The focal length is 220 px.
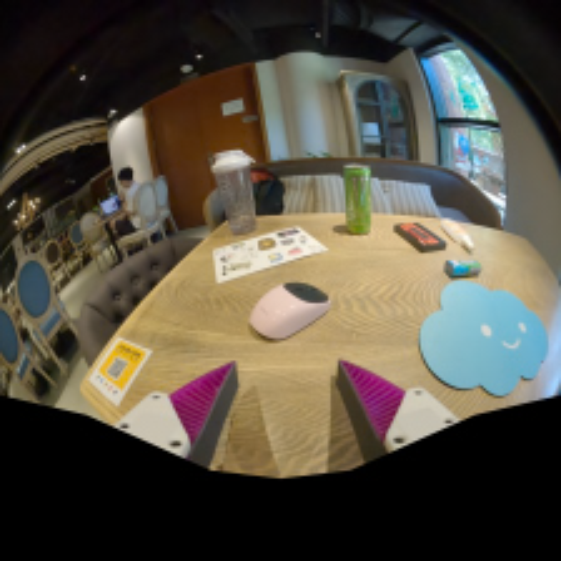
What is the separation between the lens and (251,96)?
2175 millimetres

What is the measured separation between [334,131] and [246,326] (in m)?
2.86

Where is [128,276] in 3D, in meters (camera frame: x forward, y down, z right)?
(0.627, -0.011, -0.528)

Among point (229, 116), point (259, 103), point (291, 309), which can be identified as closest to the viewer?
point (291, 309)

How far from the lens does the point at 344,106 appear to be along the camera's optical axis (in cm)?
195.2

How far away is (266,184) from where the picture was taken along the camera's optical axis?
136.2 cm

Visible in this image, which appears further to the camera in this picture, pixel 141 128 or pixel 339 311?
pixel 141 128

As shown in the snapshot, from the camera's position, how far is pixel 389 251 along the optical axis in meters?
0.38

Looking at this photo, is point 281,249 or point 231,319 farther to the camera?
point 281,249

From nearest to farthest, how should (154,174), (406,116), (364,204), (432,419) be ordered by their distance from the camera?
(432,419)
(364,204)
(406,116)
(154,174)

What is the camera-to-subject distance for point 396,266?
336 millimetres

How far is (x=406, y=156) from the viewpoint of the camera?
6.777ft

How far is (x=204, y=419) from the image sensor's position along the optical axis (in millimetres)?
82

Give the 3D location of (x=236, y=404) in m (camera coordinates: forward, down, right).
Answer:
(0.186, 0.121, -0.043)

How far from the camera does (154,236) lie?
105.68 inches

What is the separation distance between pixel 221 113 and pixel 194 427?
3387 millimetres

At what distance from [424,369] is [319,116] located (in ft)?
9.70

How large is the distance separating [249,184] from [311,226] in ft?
0.61

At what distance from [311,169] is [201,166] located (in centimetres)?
213.2

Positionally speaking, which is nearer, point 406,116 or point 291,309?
point 291,309

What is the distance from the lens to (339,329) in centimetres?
24.9

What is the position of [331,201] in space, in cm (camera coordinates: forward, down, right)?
(112.7, -43.0, 27.9)

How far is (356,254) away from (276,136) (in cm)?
273.3
